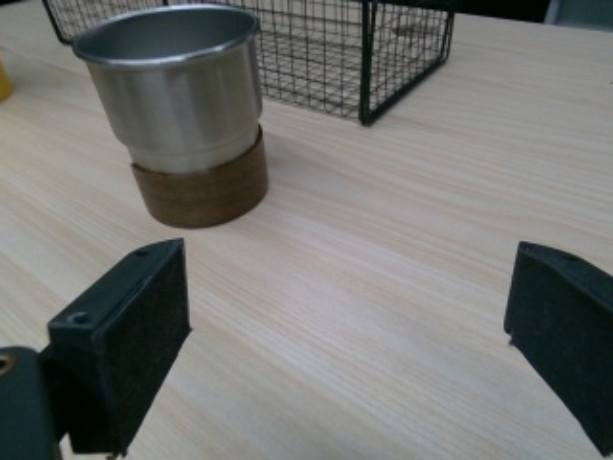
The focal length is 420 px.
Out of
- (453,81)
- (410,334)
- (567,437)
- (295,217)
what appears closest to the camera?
(567,437)

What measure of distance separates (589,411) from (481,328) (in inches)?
3.50

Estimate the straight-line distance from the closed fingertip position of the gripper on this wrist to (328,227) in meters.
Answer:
0.09

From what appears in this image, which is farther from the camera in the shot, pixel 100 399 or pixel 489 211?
pixel 489 211

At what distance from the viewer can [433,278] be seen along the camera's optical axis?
0.18 meters

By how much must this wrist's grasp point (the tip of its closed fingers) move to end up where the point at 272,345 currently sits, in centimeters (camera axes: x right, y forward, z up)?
(-2.1, 4.5, -3.7)

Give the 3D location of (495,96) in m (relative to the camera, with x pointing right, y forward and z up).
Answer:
(0.139, 0.307, 0.098)

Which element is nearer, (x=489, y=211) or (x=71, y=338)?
(x=71, y=338)

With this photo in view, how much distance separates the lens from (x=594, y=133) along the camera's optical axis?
261 millimetres

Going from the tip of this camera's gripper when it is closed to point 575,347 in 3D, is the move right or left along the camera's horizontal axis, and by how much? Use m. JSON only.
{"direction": "right", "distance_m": 0.039}

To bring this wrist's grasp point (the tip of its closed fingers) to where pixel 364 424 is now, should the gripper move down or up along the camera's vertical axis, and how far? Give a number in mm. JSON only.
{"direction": "down", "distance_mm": 56}

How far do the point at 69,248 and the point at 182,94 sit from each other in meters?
0.10

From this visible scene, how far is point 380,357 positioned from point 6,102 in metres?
0.36

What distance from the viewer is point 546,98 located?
0.30 metres

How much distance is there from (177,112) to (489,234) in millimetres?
149

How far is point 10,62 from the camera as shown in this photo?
16.13 inches

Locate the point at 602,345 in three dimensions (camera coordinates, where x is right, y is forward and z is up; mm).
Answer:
(48, 67, -19)

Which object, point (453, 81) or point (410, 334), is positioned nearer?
point (410, 334)

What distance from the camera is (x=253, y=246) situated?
0.20 m

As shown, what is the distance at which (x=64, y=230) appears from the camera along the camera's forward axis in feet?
0.70

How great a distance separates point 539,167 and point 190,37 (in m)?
0.20

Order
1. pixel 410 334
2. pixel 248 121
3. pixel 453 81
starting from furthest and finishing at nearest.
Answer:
pixel 453 81, pixel 248 121, pixel 410 334

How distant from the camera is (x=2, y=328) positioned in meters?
0.17

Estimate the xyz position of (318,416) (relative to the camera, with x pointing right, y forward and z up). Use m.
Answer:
(0.004, 0.136, -0.061)

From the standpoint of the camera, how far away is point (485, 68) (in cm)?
34.9

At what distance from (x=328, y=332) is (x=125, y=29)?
0.17 metres

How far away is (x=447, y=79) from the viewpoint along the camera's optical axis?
1.097ft
